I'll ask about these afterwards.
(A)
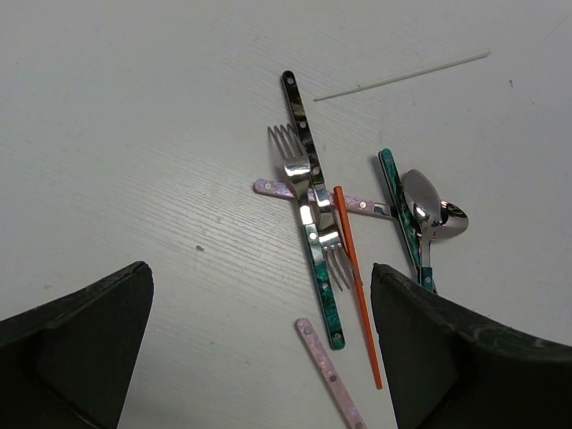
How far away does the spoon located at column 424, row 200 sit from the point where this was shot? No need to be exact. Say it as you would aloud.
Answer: fifteen inches
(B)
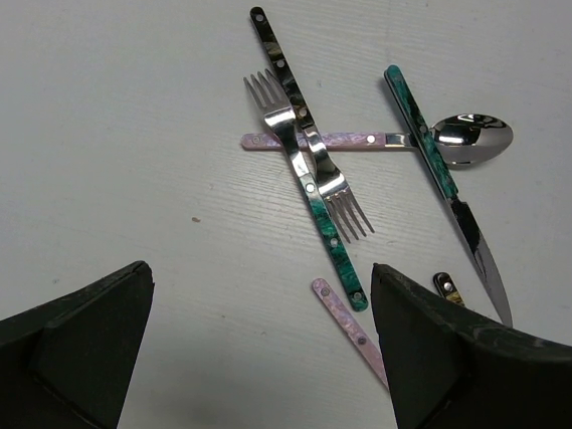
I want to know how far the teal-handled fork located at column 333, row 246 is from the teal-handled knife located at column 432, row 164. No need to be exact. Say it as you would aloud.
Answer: four inches
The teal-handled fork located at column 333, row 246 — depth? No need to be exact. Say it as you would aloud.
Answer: twelve inches
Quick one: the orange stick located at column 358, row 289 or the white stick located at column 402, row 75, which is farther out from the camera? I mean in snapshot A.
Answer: the white stick
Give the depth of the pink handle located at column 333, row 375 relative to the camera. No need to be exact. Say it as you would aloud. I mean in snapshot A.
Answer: thirteen inches
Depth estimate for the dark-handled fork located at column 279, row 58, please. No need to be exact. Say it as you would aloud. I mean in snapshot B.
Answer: thirteen inches
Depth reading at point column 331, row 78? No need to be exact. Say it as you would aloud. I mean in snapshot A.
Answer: sixteen inches
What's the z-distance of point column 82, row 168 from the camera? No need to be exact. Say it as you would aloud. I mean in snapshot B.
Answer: twelve inches
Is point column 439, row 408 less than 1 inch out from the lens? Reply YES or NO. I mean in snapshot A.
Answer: NO
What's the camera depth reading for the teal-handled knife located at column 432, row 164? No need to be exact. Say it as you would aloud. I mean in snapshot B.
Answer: twelve inches
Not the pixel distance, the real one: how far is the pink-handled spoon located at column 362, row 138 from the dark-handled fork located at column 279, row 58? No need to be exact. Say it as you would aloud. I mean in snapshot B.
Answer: four inches
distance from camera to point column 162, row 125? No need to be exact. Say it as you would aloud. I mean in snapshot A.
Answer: thirteen inches
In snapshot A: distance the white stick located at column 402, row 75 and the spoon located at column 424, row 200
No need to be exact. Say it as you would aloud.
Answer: six inches
